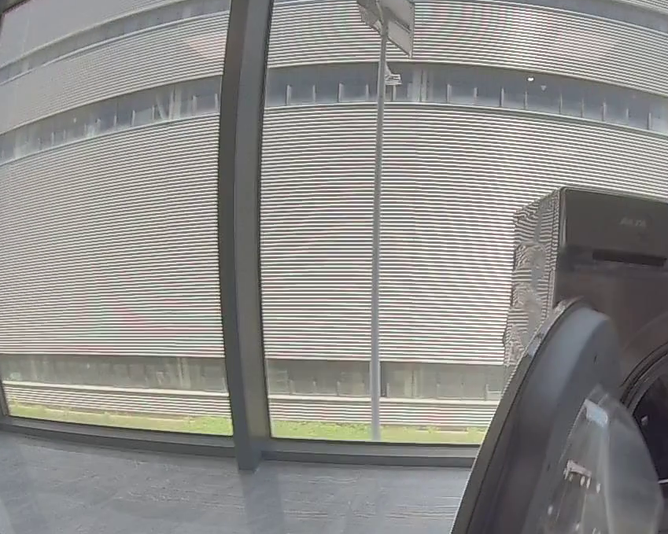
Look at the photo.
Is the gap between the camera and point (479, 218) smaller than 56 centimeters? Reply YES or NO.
NO
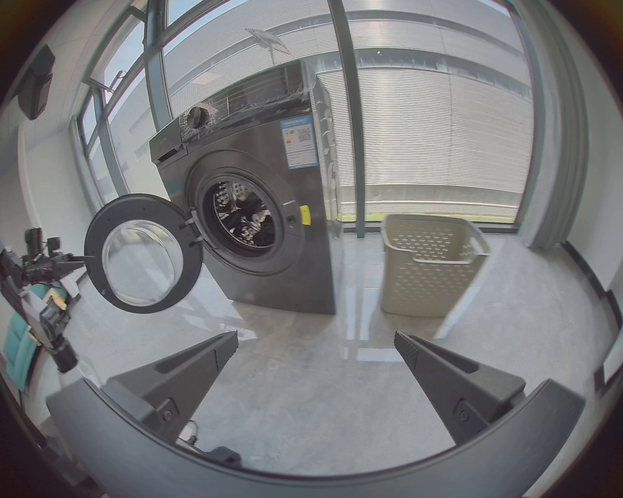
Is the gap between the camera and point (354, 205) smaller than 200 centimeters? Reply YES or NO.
YES
